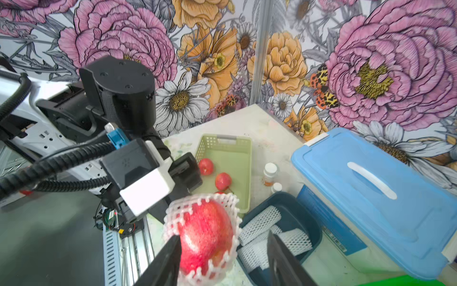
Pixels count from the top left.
What side-to-side motion aligns the claw with the apple at pixel [205, 235]? [inches]

Left by 0.6 inches

From where this photo was taken, how far away is the apple at pixel [205, 235]? [inches]

About 5.2 inches

